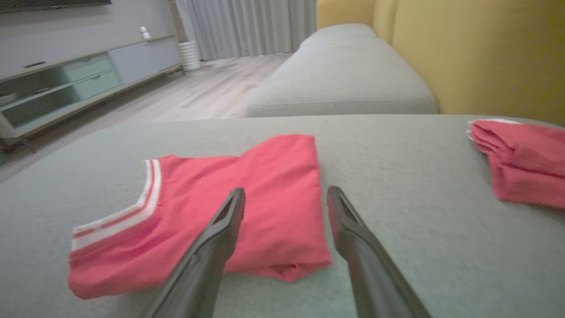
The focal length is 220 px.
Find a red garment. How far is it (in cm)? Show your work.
Location: (130, 246)
Edge pixels: (73, 234), (321, 204)
Span in pixels = √((321 - 73)² + (234 - 204)²) = 250 px
Actual span ≈ 20.3 cm
Distance from the camera = focal length · actual span / span in pixels = 220 · 20.3 / 250 = 17.9 cm
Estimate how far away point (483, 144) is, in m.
0.257
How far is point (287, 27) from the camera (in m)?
3.264
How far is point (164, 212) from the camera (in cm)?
21.0
